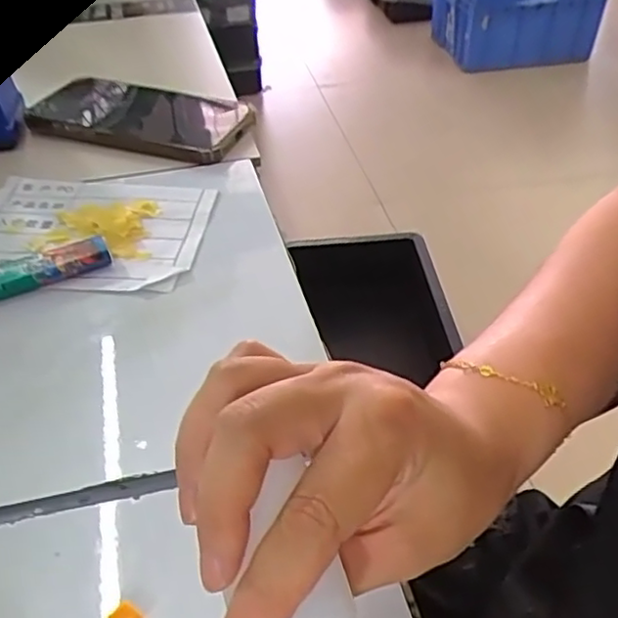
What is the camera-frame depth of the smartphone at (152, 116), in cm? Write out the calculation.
Opposite edges: (35, 103), (239, 138)
Real size across the line of sight ≈ 15.4 cm
Apparent size = √((239 - 35)² + (138 - 103)²) = 207 px
Focal length ≈ 660 px
Depth = focal length · real size / apparent size = 660 · 15.4 / 207 = 49.1 cm
